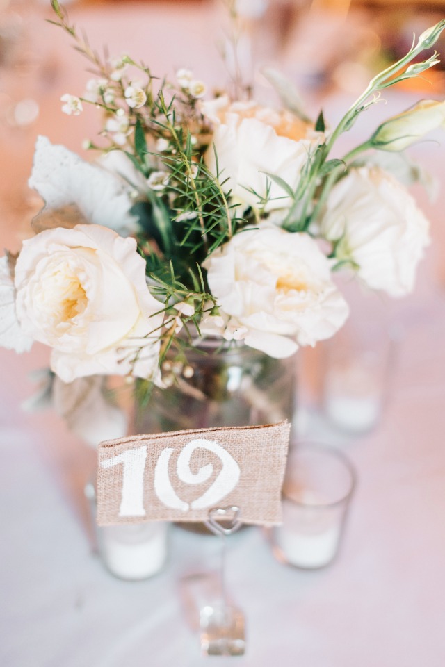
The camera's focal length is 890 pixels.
Say the depth of the point at <347, 259>.
44.2 centimeters

Need depth of the point at <77, 208> from the camera.
43.2 centimeters

Between the point at <261, 145> and the metal card holder stand at pixel <222, 613>, how much farther out is the latter?
6.5 centimeters

How far off is the white painted number 10 at pixel <165, 481> from the metal card holder stand at pixel <222, 613>?
8.6 centimeters

Find the distance between the blurred votive holder at pixel <313, 506> and the camera.
46.8 centimeters

How far is the white painted number 10 from me, looking through this camera?
42.5 centimeters

